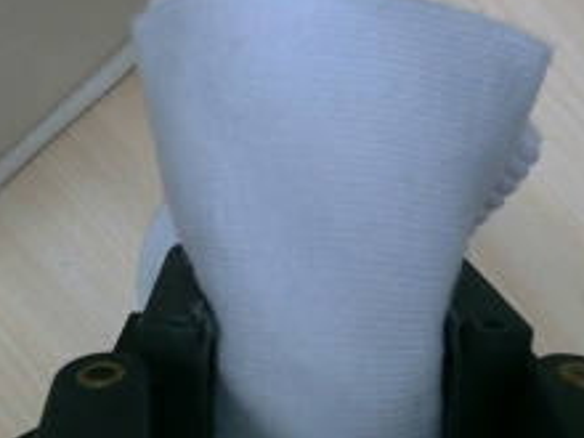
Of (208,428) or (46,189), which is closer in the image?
(208,428)

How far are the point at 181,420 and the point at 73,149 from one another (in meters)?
0.17

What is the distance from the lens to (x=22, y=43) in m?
0.16

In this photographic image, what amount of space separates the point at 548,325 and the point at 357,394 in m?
0.18

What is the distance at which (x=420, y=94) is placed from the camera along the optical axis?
0.07 metres

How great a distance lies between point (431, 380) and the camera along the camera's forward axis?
0.08 metres

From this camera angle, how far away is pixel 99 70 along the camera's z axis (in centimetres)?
20.9

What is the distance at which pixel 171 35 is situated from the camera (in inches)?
2.96

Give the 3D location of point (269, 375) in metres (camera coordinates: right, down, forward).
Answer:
(-0.003, 0.021, 0.076)

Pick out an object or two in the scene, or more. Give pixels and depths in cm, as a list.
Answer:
- folded white ribbed cloth (335, 208): 7.3 cm

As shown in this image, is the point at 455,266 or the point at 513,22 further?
the point at 513,22

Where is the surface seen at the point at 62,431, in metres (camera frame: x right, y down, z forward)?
(-0.024, 0.023, 0.059)

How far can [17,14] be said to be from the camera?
0.490 ft

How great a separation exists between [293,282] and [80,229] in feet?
0.54

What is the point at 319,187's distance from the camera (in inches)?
2.87

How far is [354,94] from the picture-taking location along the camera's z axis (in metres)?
0.07

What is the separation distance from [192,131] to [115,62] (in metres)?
0.15
